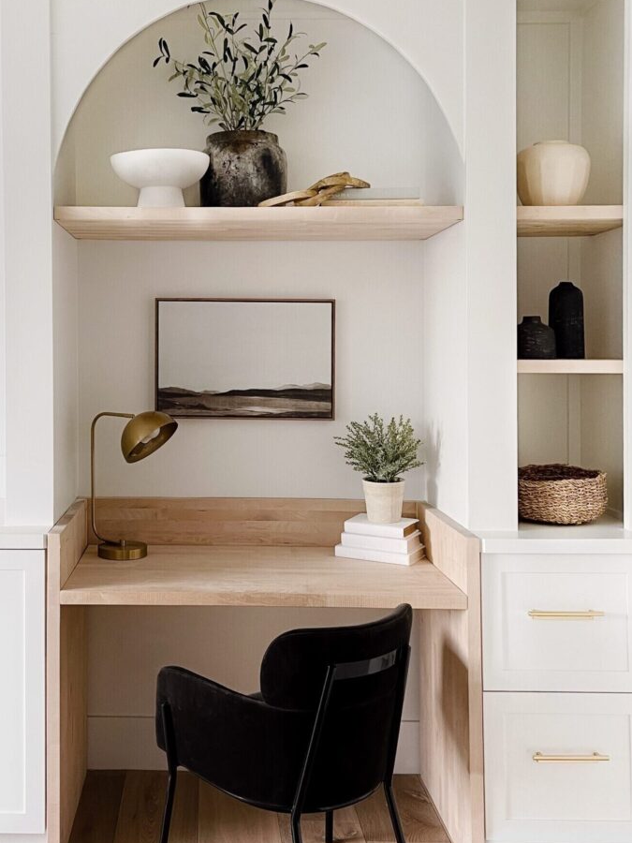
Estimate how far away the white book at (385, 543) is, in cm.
274.6
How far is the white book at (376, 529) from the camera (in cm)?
276.6
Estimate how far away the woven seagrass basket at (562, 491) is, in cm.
259.2
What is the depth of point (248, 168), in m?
2.74
